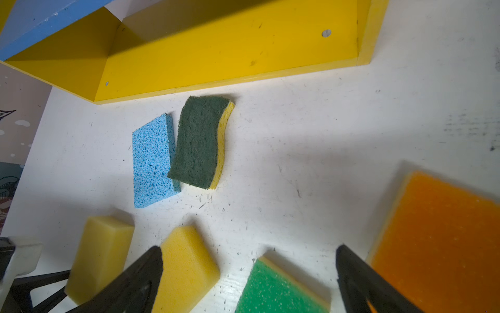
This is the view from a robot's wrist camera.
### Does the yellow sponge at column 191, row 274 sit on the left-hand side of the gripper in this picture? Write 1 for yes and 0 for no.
1

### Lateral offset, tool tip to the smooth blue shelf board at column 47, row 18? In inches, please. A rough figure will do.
left 8

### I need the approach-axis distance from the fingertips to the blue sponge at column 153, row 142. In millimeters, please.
184

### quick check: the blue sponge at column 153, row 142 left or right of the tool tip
left

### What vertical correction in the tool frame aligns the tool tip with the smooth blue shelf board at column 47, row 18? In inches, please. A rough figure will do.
up 5

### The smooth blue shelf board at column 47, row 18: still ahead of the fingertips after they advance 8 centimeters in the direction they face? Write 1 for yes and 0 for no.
1

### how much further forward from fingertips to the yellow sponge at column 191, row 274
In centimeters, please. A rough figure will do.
5

